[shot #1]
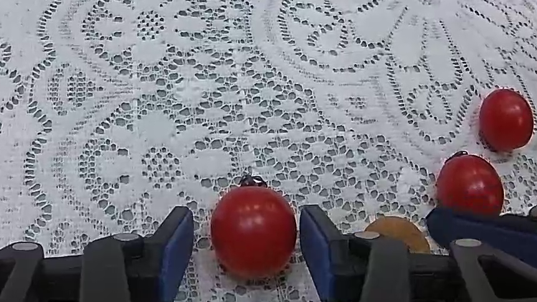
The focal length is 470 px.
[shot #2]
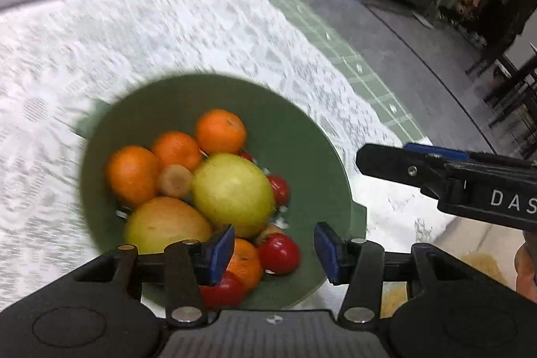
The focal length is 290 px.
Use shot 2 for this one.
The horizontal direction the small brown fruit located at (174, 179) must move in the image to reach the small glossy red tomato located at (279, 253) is right.
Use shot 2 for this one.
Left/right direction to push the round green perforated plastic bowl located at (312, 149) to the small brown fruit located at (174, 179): left.
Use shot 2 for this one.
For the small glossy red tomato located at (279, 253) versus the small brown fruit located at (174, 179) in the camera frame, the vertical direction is down.
